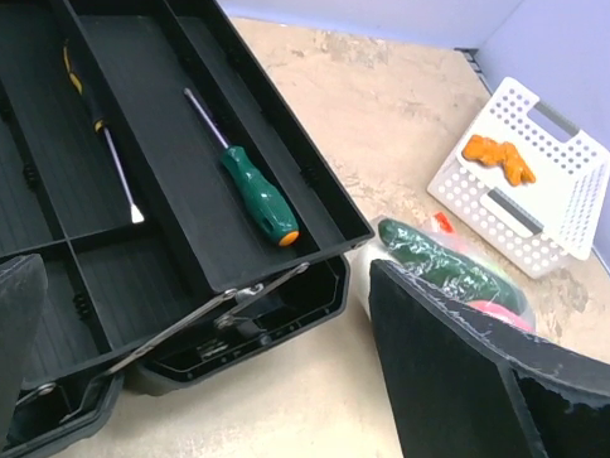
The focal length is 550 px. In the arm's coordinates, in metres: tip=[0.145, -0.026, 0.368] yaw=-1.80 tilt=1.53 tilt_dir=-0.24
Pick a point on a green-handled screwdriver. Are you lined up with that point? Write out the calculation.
Green-handled screwdriver: at (264, 201)
Spot straight below the gripper: below the picture
Gap right in the picture ≈ 0.090 m
Gap up in the picture ≈ 0.163 m
Picture right, in the arm's axes = (cos(yaw), sin(yaw)) = (cos(-1.80), sin(-1.80)) = (-0.227, -0.974)
Picture up, in the arm's axes = (-sin(yaw), cos(yaw)) = (0.974, -0.227)
Move = gap right · picture right + gap up · picture up = 0.090 · (-0.227, -0.974) + 0.163 · (0.974, -0.227) = (0.138, -0.125) m
Goal = tip + move = (0.145, -0.026) + (0.138, -0.125) = (0.283, -0.151) m
Length of the move = √(0.138² + (-0.125)²) = 0.186 m
Lined up (within 0.02 m)? 0.186 ≥ 0.02, so no
